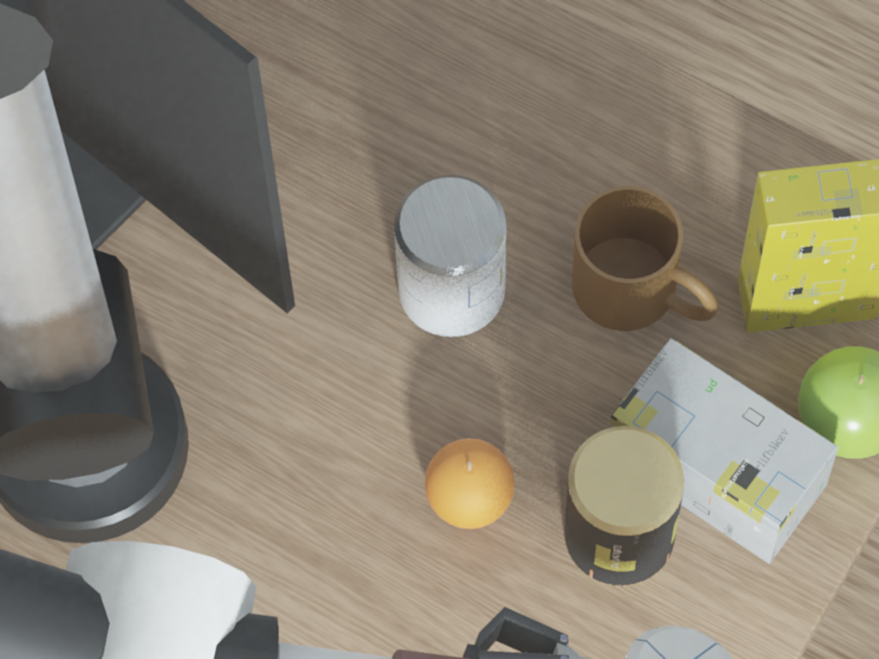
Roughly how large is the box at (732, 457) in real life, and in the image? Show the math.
Physical size ≈ 14.2 cm
Edge pixels: (631, 390), (809, 508)
Apparent size = √((809 - 631)² + (508 - 390)²) = 214 px
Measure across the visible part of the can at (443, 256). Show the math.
Physical size ≈ 7.2 cm
Edge pixels: (397, 256), (505, 256)
Apparent size = 505 - 397 = 108 px
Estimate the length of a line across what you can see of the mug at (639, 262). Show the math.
Physical size ≈ 10.1 cm
Edge pixels: (629, 185), (648, 325)
Apparent size = √((648 - 629)² + (325 - 185)²) = 141 px
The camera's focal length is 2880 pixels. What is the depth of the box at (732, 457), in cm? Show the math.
Distance from the camera = focal length × physical size / apparent size = 2880 × 14.2 / 214 = 191.1 cm
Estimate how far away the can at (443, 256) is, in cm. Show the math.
Distance from the camera = focal length × physical size / apparent size = 2880 × 7.2 / 108 = 192.0 cm
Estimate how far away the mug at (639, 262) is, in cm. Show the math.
Distance from the camera = focal length × physical size / apparent size = 2880 × 10.1 / 141 = 206.3 cm
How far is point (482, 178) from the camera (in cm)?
204.1
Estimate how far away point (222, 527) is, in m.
1.940
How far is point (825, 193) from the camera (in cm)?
184.2
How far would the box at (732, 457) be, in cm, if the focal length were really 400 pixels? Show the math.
Distance from the camera = focal length × physical size / apparent size = 400 × 14.2 / 214 = 26.5 cm
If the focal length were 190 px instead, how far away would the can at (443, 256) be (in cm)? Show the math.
Distance from the camera = focal length × physical size / apparent size = 190 × 7.2 / 108 = 12.7 cm
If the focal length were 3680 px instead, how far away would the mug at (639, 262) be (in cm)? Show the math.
Distance from the camera = focal length × physical size / apparent size = 3680 × 10.1 / 141 = 263.6 cm
